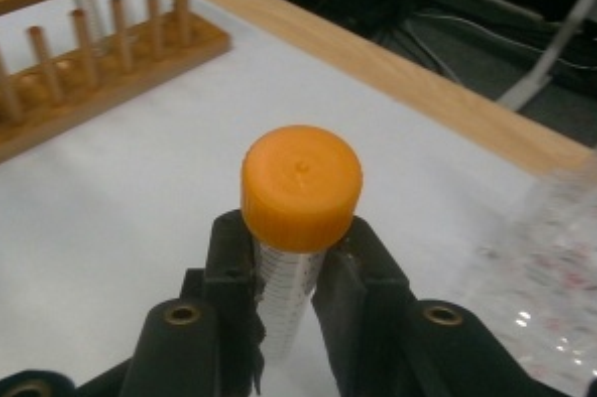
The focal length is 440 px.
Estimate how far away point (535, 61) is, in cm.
158.3
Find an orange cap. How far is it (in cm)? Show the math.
Location: (301, 172)
Endpoints: (302, 125), (302, 252)
Apparent size = 252 - 125 = 127 px
Real size ≈ 2.0 cm
Depth = focal length · real size / apparent size = 440 · 2.0 / 127 = 6.9 cm
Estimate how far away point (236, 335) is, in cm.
7.6
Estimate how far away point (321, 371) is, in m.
0.224
